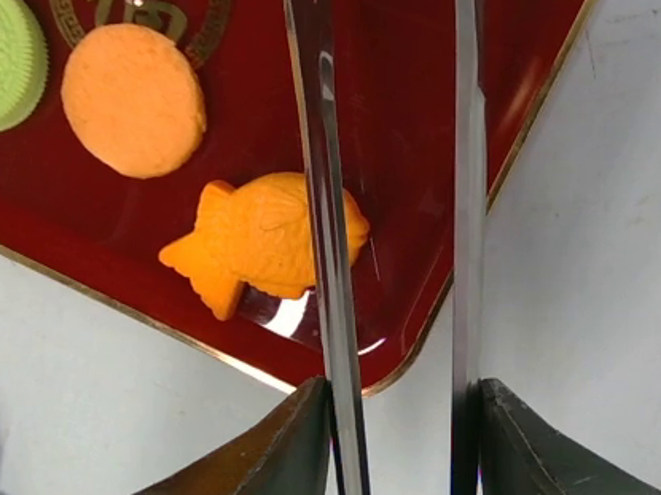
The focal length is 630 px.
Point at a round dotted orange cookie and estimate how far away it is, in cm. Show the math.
Pixel: (129, 93)
Edge pixels: (79, 45), (188, 154)
Apparent size = √((188 − 79)² + (154 − 45)²) = 154 px
Actual size ≈ 4.3 cm
Distance from the camera = focal length × actual size / apparent size = 630 × 4.3 / 154 = 17.6 cm
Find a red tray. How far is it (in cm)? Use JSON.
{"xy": [23, 190], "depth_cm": 19.4}
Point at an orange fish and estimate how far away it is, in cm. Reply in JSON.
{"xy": [249, 237], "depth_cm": 17.8}
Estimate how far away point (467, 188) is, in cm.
17.1
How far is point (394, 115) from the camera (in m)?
0.181
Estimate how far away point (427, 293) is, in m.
0.187
